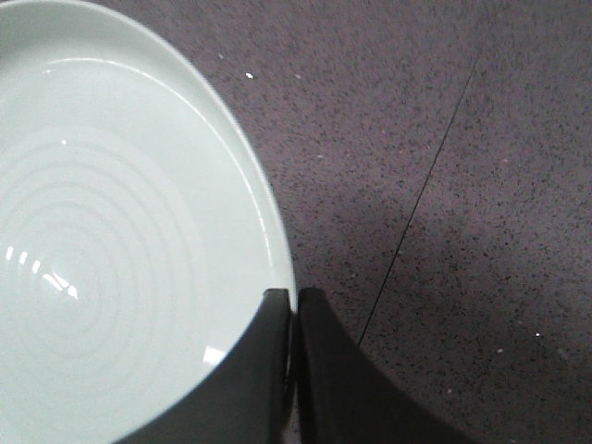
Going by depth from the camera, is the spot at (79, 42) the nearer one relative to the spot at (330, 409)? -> no
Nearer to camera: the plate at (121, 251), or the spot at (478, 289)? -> the plate at (121, 251)
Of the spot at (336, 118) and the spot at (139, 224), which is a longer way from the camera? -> the spot at (336, 118)
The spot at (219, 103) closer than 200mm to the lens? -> yes
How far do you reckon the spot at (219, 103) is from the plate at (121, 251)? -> 58mm
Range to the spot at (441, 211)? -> 371mm
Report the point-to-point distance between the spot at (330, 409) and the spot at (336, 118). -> 389mm
